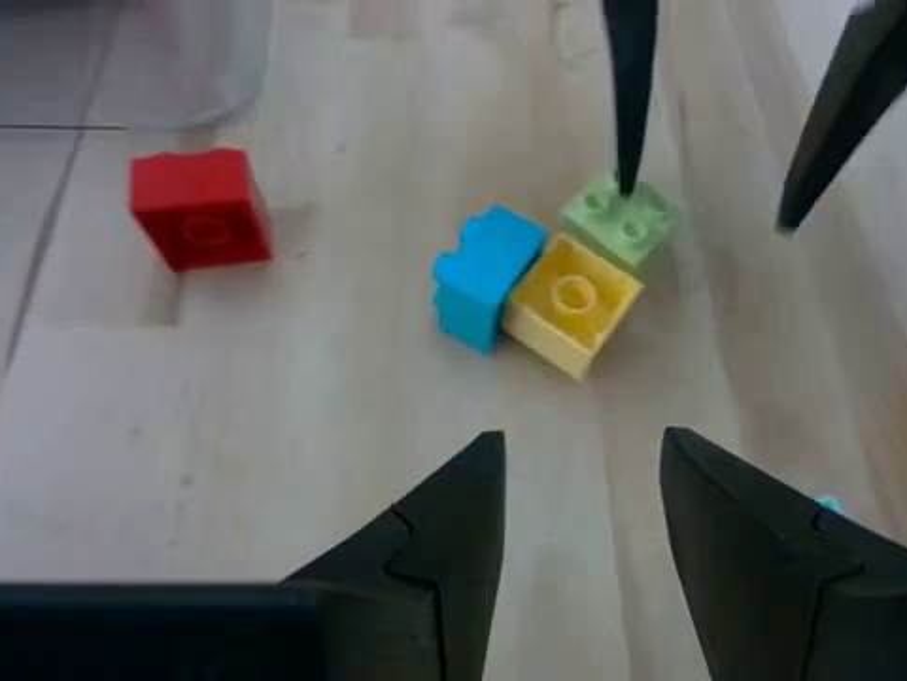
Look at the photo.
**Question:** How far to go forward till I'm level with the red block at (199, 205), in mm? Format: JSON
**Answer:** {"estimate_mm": 81}

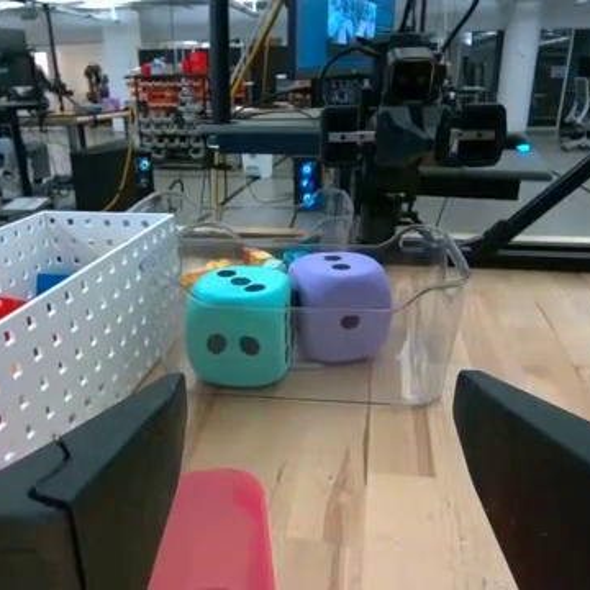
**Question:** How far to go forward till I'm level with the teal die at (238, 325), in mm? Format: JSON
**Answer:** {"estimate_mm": 289}

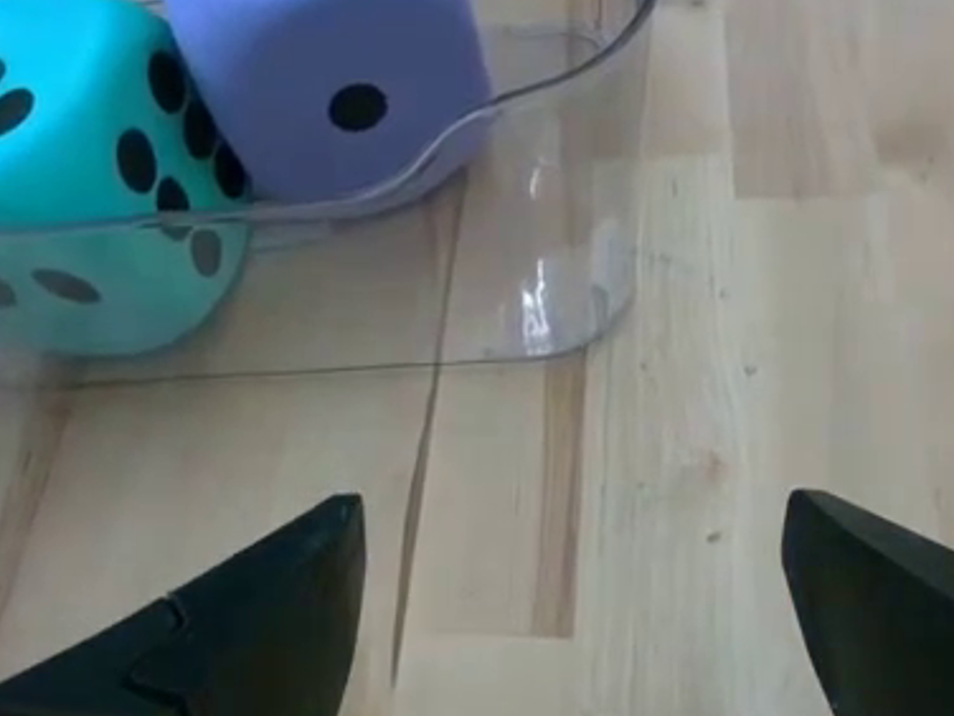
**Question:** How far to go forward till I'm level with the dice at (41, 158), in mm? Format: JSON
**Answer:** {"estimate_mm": 109}

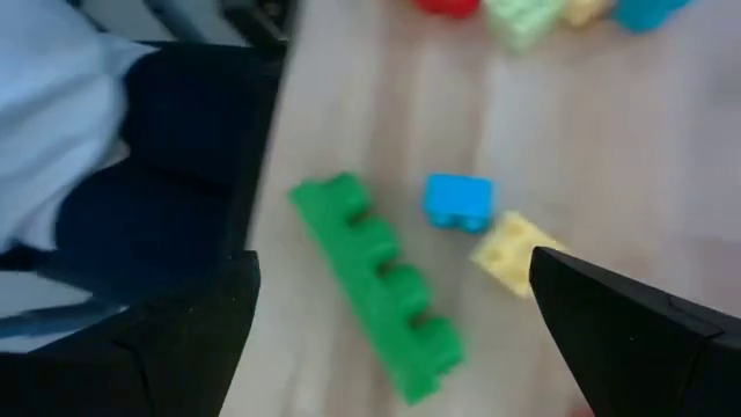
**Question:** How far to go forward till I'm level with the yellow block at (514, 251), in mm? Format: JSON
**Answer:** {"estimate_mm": 70}

